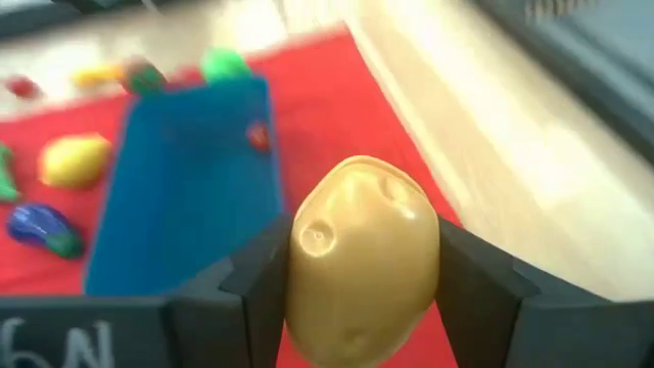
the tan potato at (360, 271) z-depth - 8.2 cm
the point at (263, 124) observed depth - 32.7 cm
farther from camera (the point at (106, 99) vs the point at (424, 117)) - The point at (106, 99)
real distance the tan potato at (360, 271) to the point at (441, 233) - 2.6 cm
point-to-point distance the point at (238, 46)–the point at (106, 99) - 17.4 cm
